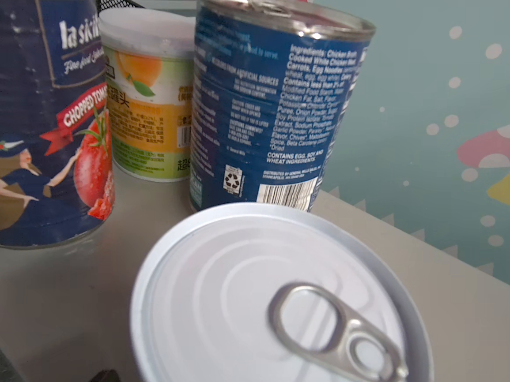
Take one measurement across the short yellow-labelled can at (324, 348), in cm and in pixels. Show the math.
Physical size ≈ 6.7 cm
Opposite edges: (133, 348), (430, 348)
Size in the image = 430 − 133 = 297 px
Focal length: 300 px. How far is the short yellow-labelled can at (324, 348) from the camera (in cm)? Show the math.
Distance = focal length × physical size ÷ size in the image = 300 × 6.7 ÷ 297 = 6.8 cm
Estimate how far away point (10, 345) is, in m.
0.118
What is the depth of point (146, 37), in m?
0.162
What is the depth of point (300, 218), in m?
0.098
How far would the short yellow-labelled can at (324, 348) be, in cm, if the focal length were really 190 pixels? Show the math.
Distance = focal length × physical size ÷ size in the image = 190 × 6.7 ÷ 297 = 4.3 cm
